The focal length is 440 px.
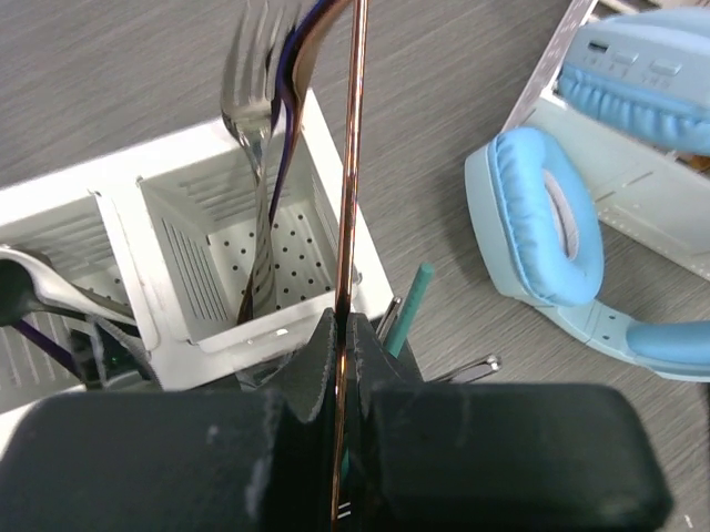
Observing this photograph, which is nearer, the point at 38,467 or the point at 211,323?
the point at 38,467

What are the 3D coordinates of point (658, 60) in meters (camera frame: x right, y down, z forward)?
(0.137, -0.095, 0.196)

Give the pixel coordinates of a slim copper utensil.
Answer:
(355, 155)

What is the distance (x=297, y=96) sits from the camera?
17.7cm

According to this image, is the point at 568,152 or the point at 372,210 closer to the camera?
the point at 568,152

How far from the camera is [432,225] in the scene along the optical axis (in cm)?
32.5

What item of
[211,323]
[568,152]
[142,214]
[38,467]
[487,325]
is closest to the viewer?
[38,467]

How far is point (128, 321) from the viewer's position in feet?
0.748

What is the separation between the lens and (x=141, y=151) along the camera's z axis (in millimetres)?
187

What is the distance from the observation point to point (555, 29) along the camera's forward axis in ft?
1.176

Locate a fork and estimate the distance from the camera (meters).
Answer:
[253, 100], 0.175 meters

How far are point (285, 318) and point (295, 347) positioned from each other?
1.3 cm

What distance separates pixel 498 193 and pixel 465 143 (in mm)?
103

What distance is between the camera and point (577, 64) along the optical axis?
0.235m

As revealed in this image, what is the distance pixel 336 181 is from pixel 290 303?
125 millimetres

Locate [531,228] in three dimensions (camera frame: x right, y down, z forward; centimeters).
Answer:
(9.8, -2.2, 24.1)

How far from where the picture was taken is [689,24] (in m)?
0.196

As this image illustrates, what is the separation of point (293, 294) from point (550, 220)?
0.166 meters

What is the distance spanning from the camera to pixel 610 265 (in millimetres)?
328
